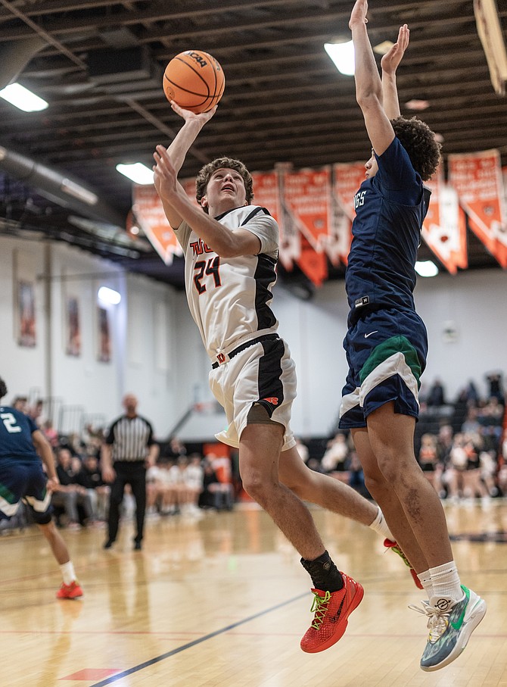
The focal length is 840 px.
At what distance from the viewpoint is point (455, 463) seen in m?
19.8

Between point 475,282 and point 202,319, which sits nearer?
point 202,319

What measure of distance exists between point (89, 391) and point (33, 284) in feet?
12.6

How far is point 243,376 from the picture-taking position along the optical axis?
3.54 metres

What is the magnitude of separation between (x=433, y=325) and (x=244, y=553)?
18701 millimetres

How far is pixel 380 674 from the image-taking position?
141 inches

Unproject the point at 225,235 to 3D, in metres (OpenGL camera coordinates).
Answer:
(-0.11, 0.44, -3.36)

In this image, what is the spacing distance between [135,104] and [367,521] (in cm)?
940

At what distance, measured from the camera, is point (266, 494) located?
3.37m

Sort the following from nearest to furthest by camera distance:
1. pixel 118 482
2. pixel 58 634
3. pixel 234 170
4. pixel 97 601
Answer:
1. pixel 234 170
2. pixel 58 634
3. pixel 97 601
4. pixel 118 482

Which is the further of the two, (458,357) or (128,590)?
(458,357)

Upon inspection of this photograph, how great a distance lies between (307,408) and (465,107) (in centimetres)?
1598

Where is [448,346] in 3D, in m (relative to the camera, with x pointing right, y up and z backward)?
(6.26, -0.10, -26.88)

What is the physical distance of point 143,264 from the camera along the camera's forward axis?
24.5m

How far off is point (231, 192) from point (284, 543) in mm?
7453

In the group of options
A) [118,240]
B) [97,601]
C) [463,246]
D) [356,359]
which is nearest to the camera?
[356,359]

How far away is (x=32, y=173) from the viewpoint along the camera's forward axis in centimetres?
1399

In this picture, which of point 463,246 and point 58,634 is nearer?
point 58,634

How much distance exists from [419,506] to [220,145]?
11937 mm

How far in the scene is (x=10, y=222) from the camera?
17.7 meters

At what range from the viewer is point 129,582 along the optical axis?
7242mm

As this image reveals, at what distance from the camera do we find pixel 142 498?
1079 cm

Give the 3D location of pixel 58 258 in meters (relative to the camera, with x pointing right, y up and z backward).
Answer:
(-4.95, 2.15, -21.25)
